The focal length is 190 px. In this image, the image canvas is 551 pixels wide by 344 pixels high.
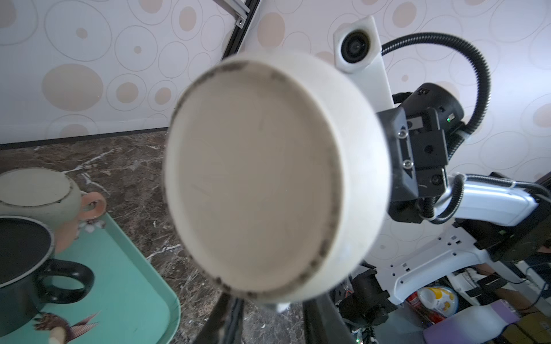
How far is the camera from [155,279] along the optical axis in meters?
0.321

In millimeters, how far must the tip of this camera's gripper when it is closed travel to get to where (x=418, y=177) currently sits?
139

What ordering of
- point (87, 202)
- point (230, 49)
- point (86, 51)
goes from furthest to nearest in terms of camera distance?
point (230, 49), point (86, 51), point (87, 202)

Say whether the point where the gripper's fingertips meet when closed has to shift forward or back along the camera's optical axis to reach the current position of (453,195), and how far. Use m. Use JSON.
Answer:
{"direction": "forward", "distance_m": 0.175}

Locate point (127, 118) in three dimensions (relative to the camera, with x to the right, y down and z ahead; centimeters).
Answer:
(-42.5, -14.8, 56.4)

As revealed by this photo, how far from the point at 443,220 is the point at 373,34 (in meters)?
0.254

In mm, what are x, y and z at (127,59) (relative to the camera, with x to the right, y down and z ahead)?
(-354, -257, 467)

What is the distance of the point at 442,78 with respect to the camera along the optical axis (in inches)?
21.82

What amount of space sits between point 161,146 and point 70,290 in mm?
413

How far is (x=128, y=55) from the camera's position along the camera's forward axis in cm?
46.5

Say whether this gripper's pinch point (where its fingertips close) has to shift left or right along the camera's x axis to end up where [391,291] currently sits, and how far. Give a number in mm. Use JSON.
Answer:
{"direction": "right", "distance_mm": 251}

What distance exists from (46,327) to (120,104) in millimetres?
473

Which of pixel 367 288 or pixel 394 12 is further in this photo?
pixel 394 12

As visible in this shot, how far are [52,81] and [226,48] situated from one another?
1.619 ft

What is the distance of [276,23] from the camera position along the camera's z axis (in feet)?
2.160

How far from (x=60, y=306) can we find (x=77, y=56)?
423mm

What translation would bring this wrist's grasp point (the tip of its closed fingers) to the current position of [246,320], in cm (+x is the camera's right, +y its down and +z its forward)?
(-5.0, 21.5, 27.4)

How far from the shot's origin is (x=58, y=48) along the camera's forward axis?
0.359 metres

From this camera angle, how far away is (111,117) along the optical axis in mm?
523

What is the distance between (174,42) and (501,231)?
32.45 inches

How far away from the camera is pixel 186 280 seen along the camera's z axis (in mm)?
360

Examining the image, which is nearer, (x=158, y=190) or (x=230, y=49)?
(x=158, y=190)

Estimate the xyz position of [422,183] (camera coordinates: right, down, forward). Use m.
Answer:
(0.118, 0.008, 0.152)

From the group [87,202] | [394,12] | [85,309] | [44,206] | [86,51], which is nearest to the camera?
[44,206]

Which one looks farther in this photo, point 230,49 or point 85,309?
point 230,49

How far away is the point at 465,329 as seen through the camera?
0.556 metres

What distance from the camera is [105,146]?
1.551ft
